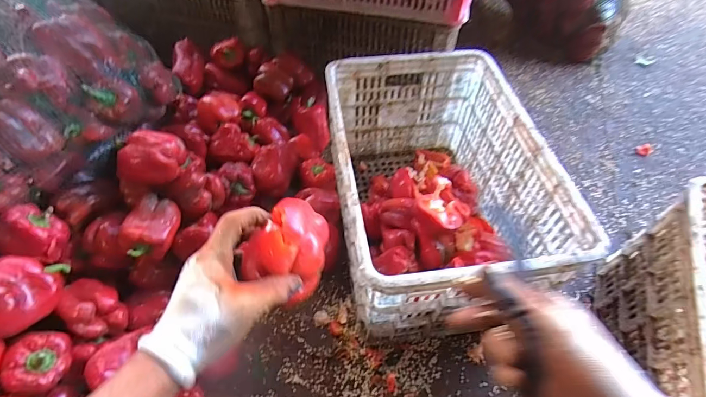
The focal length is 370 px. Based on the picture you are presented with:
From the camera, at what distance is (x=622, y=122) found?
0.99 meters

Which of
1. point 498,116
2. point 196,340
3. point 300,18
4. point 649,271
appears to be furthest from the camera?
point 300,18

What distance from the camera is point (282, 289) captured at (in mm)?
349

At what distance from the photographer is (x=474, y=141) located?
2.762 ft

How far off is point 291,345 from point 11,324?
1.379 ft

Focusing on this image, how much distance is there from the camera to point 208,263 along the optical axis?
323 millimetres

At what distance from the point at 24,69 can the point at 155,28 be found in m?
0.57

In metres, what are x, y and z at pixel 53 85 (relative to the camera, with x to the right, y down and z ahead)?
(-0.527, -0.198, 0.647)

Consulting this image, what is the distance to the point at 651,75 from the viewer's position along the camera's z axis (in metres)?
1.08

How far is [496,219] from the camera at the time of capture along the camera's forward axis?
2.535ft

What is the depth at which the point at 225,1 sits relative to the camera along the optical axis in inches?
39.06

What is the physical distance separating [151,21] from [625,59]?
146.5 cm

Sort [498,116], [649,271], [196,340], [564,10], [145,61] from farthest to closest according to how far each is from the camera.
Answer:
[564,10] → [145,61] → [498,116] → [649,271] → [196,340]

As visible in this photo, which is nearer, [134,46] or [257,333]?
[257,333]

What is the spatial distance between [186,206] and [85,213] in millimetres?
189

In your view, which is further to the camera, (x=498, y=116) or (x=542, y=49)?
(x=542, y=49)

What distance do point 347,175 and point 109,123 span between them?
0.50m

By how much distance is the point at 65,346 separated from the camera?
22.35 inches

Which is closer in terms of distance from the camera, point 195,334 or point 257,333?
point 195,334

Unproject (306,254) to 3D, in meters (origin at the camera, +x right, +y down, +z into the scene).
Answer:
(-0.047, 0.057, 0.375)

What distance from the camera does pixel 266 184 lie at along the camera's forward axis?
2.576 ft

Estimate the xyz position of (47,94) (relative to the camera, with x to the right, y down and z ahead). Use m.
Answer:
(-0.534, -0.183, 0.643)

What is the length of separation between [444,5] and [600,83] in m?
0.60
